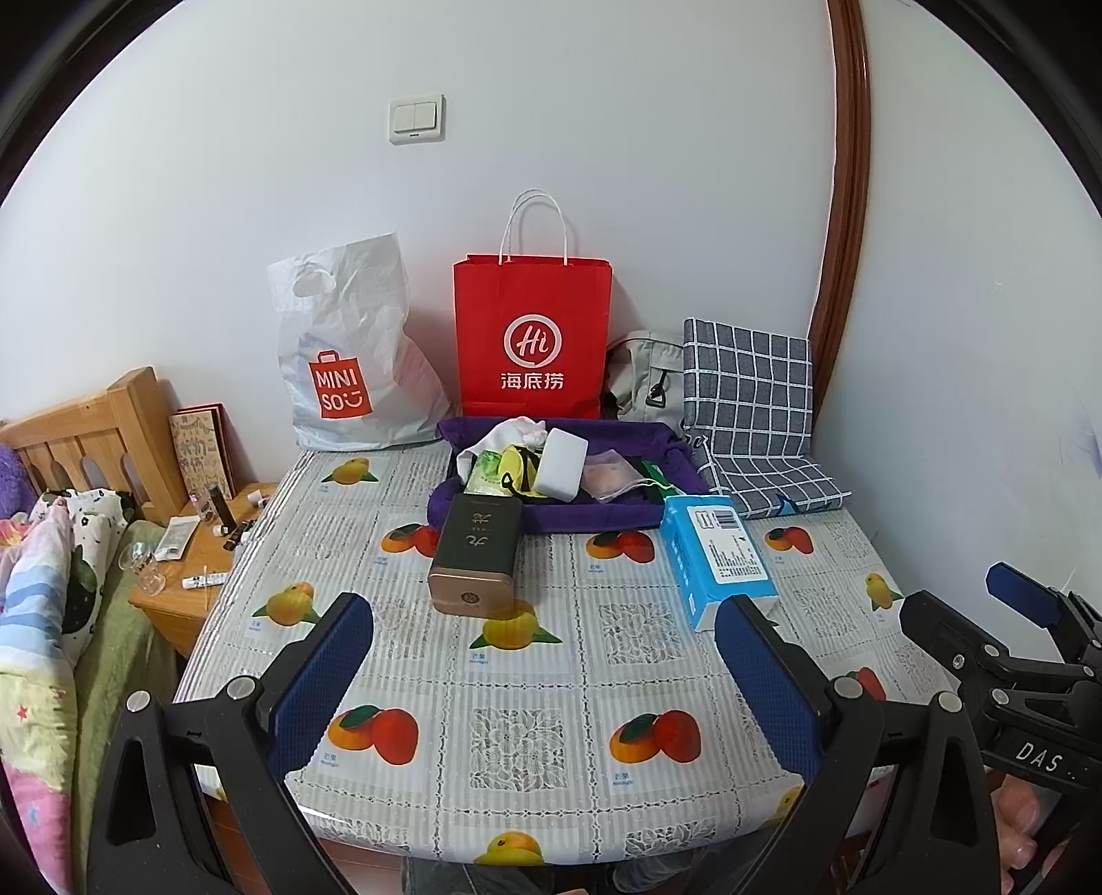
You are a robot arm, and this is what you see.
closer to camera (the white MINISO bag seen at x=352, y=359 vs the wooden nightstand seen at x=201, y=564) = white MINISO bag
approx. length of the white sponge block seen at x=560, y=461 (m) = 0.09
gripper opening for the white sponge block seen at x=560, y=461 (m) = 0.05
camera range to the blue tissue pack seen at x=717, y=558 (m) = 0.41
